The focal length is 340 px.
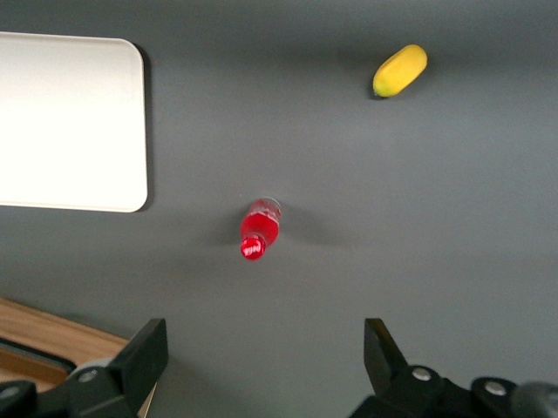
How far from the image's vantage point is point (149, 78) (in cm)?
51.1

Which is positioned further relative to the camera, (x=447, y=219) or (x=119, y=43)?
(x=447, y=219)

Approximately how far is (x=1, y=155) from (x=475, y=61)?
760 mm

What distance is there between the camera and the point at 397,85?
1.572 feet

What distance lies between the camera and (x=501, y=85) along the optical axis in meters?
0.517

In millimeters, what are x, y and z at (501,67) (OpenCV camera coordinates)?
(337, -219, 512)

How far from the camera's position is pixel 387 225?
0.566 metres

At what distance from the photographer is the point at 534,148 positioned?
0.539 m

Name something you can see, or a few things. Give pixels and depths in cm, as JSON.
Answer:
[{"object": "tray", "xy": [69, 121], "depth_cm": 52.2}]

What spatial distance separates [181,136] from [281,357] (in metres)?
0.431

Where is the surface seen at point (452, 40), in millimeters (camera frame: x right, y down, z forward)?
(257, -256, 503)

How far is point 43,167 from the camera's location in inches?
21.18

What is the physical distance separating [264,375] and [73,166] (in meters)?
0.497

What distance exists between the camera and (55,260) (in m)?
0.577

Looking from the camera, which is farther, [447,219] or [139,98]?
[447,219]

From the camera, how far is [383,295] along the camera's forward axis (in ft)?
1.949

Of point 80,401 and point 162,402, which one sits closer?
point 80,401

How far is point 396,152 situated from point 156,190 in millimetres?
394
